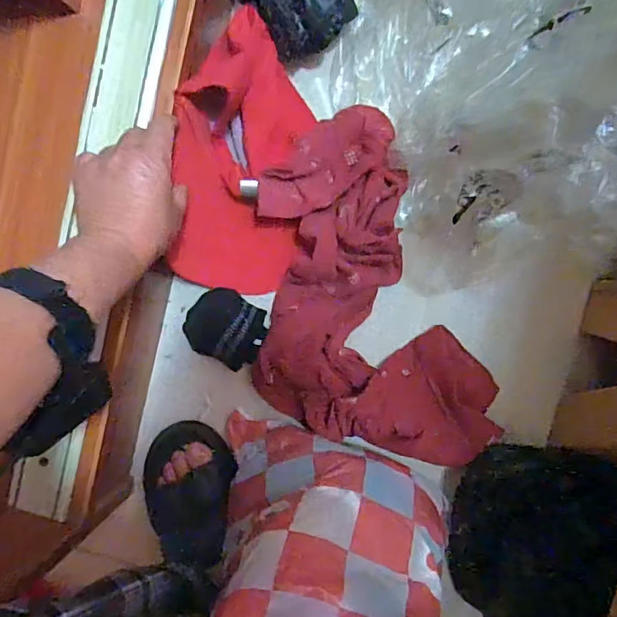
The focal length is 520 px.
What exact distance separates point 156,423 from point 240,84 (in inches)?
14.39

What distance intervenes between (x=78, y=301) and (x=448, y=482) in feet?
1.281

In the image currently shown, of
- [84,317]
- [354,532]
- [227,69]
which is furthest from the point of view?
[227,69]

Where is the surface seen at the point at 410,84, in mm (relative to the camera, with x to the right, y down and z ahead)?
(100, -220, 513)

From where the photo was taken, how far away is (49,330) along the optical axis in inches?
11.26

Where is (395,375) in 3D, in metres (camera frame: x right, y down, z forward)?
(0.087, 0.067, 0.523)

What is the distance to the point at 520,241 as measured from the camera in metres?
0.502

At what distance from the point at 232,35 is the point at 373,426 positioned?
15.05 inches

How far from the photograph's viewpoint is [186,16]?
1.457 ft

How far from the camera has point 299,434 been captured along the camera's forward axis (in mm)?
512

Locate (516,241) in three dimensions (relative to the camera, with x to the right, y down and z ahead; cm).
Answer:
(20.1, -6.5, 50.5)

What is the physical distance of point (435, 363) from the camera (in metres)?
0.517

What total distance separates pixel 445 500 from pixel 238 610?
0.248 m

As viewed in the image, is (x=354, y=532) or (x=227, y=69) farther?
(x=227, y=69)

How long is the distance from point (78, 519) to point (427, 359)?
14.23 inches

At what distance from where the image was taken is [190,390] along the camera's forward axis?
0.572 meters

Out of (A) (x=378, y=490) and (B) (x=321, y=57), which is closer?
(A) (x=378, y=490)

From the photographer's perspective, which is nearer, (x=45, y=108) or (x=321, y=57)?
(x=45, y=108)

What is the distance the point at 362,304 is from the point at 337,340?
4.4cm

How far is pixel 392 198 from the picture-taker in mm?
474

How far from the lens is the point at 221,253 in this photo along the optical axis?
0.532 meters

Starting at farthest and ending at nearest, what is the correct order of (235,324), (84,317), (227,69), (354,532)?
(235,324) > (227,69) > (354,532) > (84,317)

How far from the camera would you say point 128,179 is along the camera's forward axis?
1.242 feet
